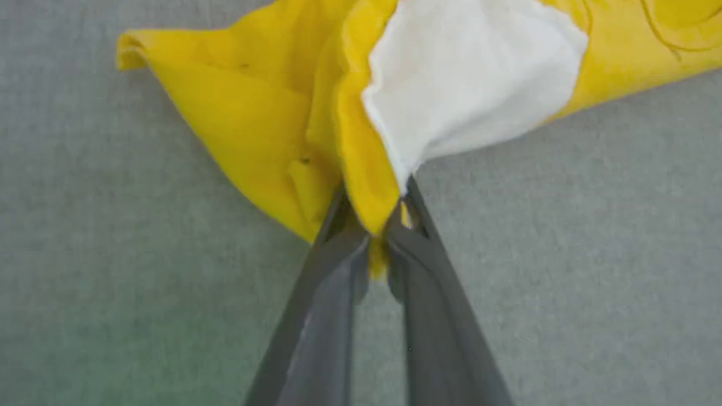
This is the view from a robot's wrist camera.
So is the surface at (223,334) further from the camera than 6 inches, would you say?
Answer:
Nope.
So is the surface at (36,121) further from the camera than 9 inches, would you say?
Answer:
Nope.
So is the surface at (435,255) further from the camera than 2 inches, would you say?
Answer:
Yep.
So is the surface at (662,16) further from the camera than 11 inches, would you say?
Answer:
Nope.
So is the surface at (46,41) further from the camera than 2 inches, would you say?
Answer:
Yep.
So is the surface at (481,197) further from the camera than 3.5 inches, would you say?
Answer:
Yep.
